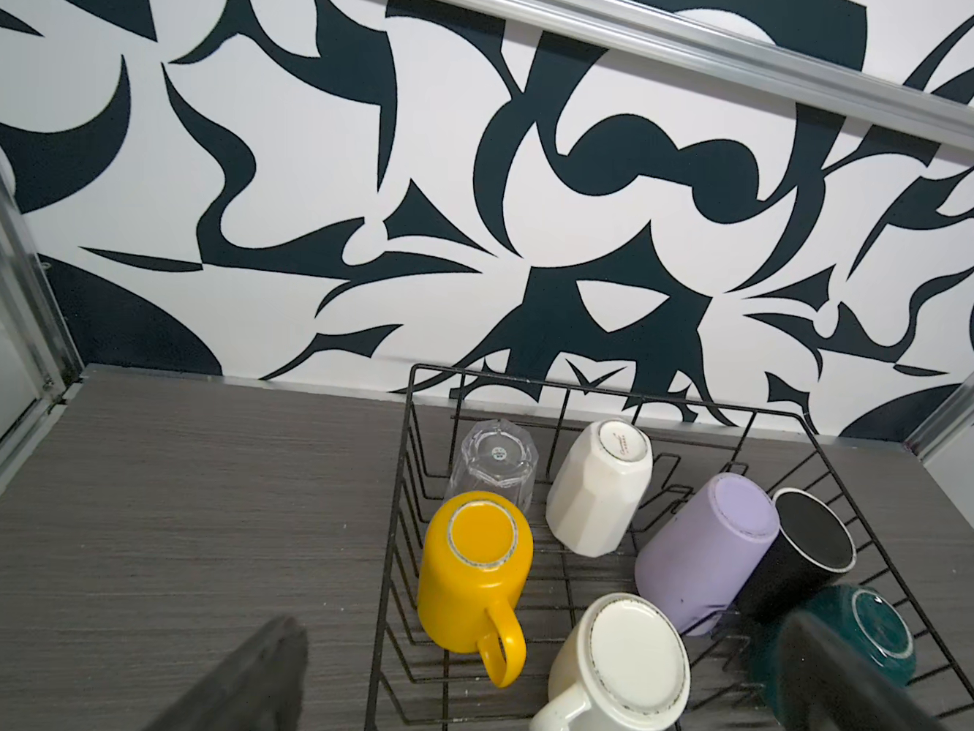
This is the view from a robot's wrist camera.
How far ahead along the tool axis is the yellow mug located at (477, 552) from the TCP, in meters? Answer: 0.185 meters.
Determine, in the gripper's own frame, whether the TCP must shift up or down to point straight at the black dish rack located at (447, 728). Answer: Down.
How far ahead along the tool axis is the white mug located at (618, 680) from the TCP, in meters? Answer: 0.136 meters.
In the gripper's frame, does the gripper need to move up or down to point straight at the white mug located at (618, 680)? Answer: Down.
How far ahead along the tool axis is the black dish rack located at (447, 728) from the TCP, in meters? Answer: 0.149 meters.
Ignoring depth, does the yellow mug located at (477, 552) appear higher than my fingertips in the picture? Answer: Yes.
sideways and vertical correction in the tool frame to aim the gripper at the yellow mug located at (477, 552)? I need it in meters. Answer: Left 0.038 meters, then down 0.169 meters.
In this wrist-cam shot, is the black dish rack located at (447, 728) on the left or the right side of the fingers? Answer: Left.
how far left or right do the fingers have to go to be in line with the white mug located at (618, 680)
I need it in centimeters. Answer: Right 5.6 centimeters.
